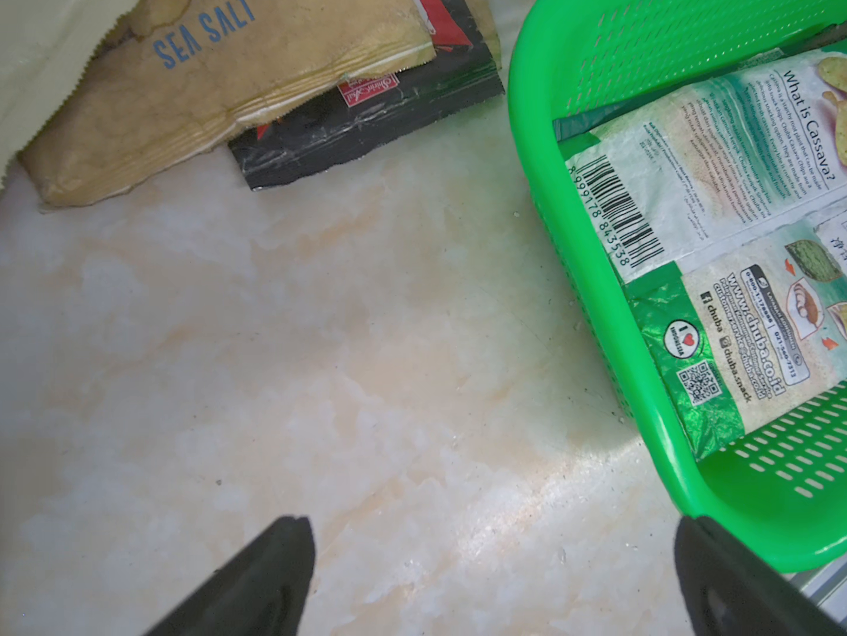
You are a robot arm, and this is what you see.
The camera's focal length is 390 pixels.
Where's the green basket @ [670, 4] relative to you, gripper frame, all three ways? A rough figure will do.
Right 9 centimetres, then up 12 centimetres, then forward 17 centimetres
